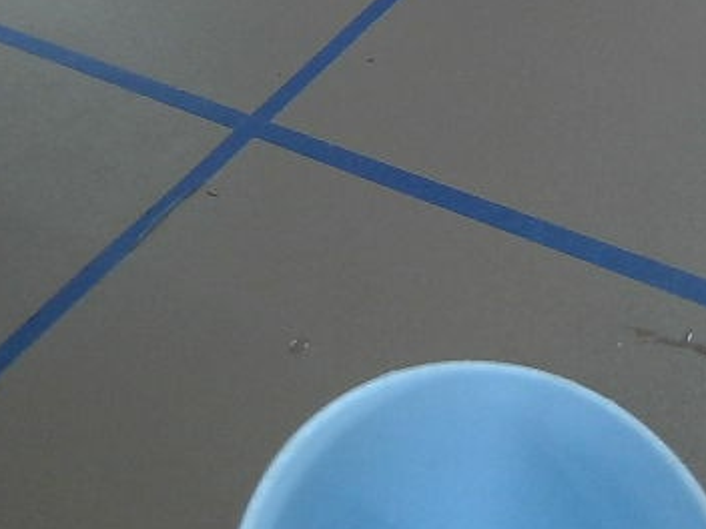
### distance camera the tilted pale-blue smooth plastic cup seen at (494, 523)
Answer in cm.
18.8 cm

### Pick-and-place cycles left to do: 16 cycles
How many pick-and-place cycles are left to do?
There are 16 cycles left to do.

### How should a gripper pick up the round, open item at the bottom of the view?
Pinch it gently by the rim.

### Tell me the distance between the camera and point (3, 27). Answer in cm.
46.5 cm

### how far the tilted pale-blue smooth plastic cup seen at (494, 523) from point (532, 177)
Answer in cm.
17.2 cm

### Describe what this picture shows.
A rounded light-coloured container is partly in view at the bottom, over a dull grey-brown surface marked with crossing strips and a few small specks.

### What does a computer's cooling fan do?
It moves air through the computer to carry heat away from its parts.

### What's the camera's distance to point (61, 179)? Answer in cm.
37.8 cm

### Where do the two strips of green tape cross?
The crossing strips are blue rather than green, and they meet in the upper left part of the photo.

